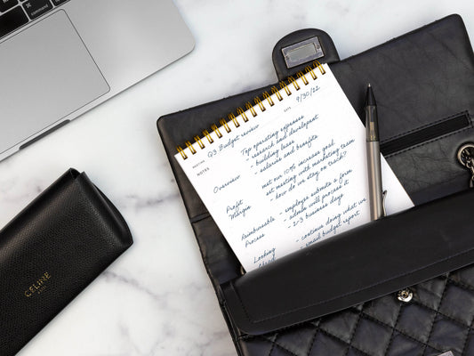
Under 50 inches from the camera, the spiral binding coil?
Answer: yep
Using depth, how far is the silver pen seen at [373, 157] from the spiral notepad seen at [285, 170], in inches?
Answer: Around 2.8 inches.
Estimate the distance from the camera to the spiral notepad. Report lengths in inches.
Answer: Estimated at 25.7 inches.
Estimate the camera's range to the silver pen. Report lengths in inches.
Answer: 25.1 inches from the camera.
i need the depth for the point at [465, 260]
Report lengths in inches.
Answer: Maybe 23.6 inches.
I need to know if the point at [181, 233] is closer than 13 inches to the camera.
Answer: nope
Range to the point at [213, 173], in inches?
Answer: It's about 25.7 inches away.
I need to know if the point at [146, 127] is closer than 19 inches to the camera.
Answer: nope
